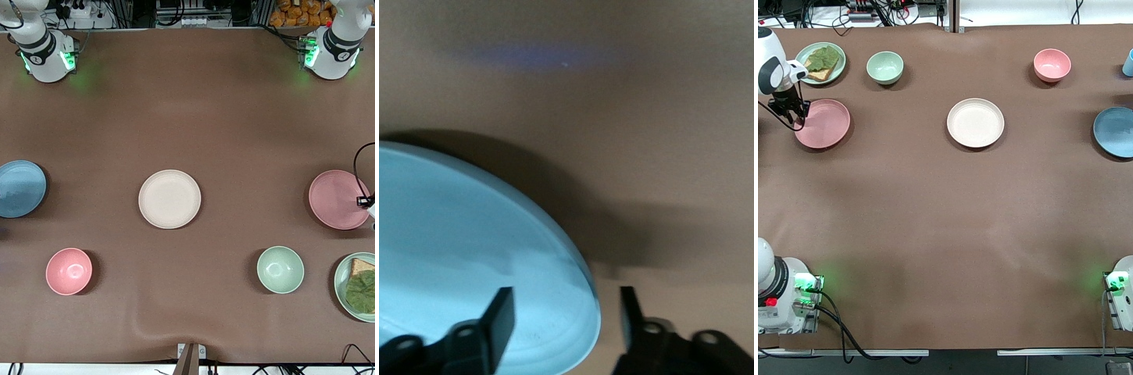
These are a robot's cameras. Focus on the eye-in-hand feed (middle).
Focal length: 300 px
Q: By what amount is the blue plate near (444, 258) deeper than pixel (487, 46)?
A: about 3.0 inches
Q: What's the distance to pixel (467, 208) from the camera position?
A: about 6.7 inches
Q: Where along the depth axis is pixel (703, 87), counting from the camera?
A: about 4.5 inches
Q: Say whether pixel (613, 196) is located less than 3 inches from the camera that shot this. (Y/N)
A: N
